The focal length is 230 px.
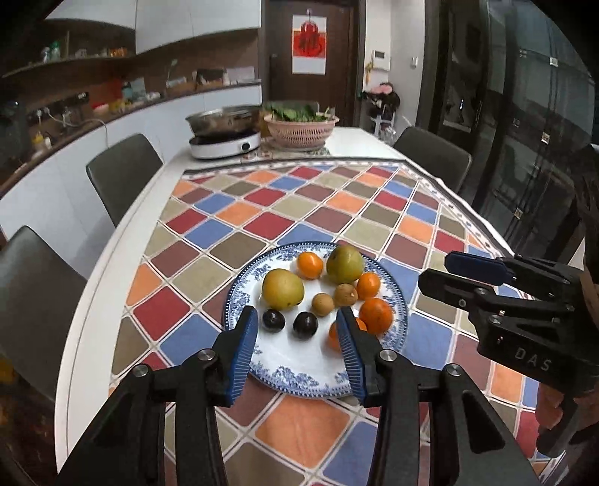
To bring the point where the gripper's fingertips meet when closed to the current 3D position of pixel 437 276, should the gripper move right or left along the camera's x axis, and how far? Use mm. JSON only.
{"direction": "right", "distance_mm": 89}

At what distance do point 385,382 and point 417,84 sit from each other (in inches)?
83.92

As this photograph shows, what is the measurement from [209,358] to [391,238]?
1.190ft

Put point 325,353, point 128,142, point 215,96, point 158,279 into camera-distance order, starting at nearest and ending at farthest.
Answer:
point 325,353 → point 158,279 → point 128,142 → point 215,96

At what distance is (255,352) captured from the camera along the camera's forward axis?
0.220 meters

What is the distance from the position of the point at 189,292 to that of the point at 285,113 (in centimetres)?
70.9

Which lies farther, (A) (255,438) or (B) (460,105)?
(B) (460,105)

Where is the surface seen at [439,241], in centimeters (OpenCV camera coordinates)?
(26.5, -2.3, 37.1)

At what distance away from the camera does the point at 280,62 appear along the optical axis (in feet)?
5.274

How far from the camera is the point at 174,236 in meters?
0.376

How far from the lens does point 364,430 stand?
165mm

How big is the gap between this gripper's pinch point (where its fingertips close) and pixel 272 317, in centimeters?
11.4

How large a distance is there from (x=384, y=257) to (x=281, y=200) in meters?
0.233

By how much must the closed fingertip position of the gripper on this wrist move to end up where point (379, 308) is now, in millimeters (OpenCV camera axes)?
(86, 22, 97)

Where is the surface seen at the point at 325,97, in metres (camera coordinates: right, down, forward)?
(0.281, -1.580, 1.911)

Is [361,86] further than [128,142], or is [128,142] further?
[361,86]

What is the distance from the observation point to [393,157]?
70.8 cm

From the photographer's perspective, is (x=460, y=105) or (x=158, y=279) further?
(x=460, y=105)

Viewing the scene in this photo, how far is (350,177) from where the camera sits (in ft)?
1.802

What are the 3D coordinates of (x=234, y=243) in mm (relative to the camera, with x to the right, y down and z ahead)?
(-101, -17, 361)

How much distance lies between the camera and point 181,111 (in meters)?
1.389

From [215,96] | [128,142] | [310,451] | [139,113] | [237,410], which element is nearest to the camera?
[310,451]

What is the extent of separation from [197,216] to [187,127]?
1585 millimetres

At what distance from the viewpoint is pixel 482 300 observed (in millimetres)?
86

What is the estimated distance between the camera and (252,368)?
0.204 meters

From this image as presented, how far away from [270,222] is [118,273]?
0.289 metres

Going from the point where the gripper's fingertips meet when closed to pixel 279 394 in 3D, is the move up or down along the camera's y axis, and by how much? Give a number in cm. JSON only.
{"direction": "down", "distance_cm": 10.3}
